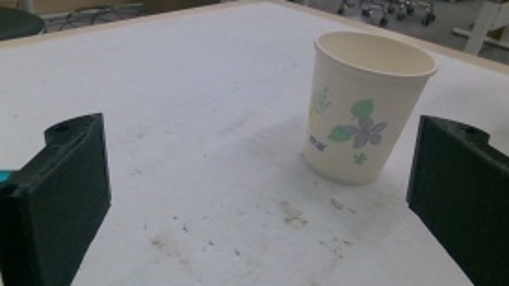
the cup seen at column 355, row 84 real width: 6 centimeters
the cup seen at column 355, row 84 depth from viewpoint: 22 centimeters
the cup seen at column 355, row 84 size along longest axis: 10 centimeters
